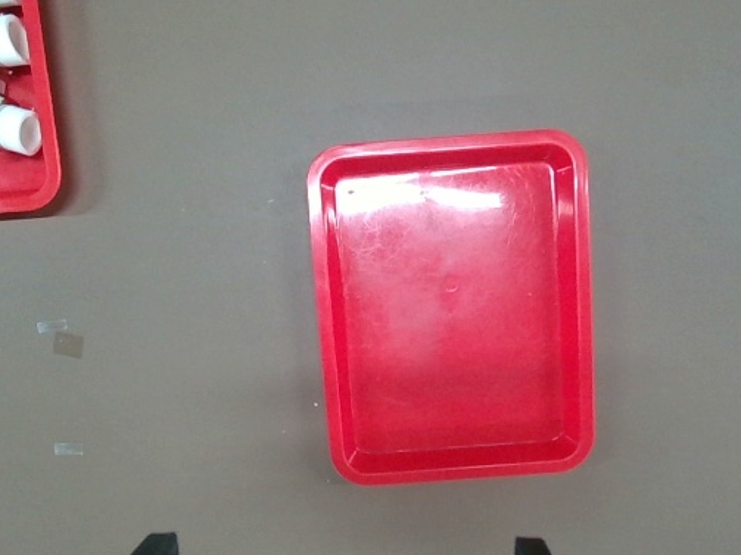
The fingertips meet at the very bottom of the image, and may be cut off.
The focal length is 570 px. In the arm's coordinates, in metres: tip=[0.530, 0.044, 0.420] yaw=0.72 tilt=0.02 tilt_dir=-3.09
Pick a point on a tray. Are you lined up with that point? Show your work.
Tray: pixel (450, 243)
Going straight down, the gripper lands at: (381, 357)
Offset right in the image ≈ 0.071 m
Offset up in the image ≈ 0.114 m
Image right, in the arm's axes = (cos(yaw), sin(yaw)) = (cos(0.72), sin(0.72)) = (0.752, 0.659)
Image up, in the arm's axes = (-sin(yaw), cos(yaw)) = (-0.659, 0.752)
Move = offset right × image right + offset up × image up = 0.071 × (0.752, 0.659) + 0.114 × (-0.659, 0.752) = (-0.022, 0.133) m
New position = tip + move = (0.530, 0.044) + (-0.022, 0.133) = (0.508, 0.177) m
Distance to move = √((-0.022)² + 0.133²) = 0.135 m
Lined up (within 0.02 m)? 0.135 ≥ 0.02, so no
